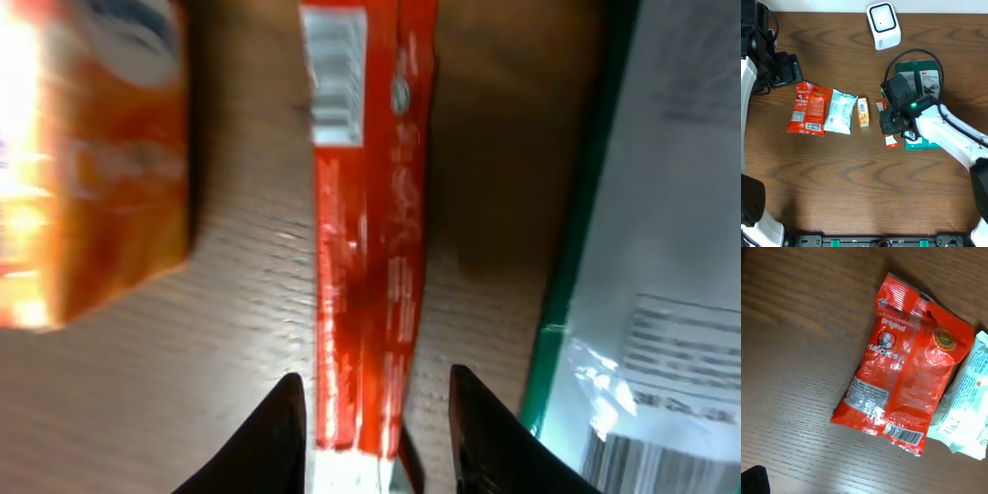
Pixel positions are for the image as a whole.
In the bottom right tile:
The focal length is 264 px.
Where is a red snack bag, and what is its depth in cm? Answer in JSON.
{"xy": [902, 364], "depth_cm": 26.4}
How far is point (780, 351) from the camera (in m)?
0.28
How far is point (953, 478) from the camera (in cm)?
33.5
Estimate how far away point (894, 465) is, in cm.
32.4
